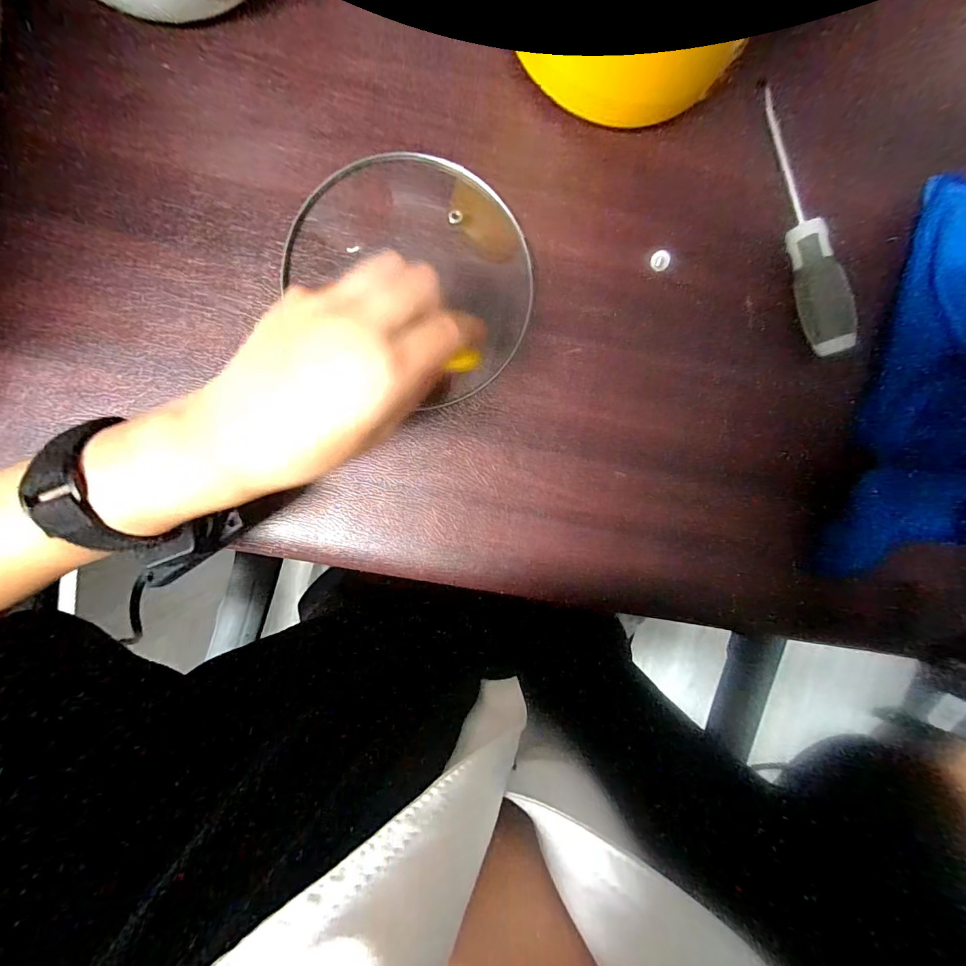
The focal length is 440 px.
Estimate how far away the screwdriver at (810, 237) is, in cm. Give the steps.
Edge pixels: (768, 83), (823, 358)
Physical size across the line of sight ≈ 18.4 cm
Size in pixels = sqrt((823 - 768)^2 + (358 - 83)^2) = 280 px
Depth = focal length * physical size / size in pixels = 440 * 18.4 / 280 = 28.9 cm
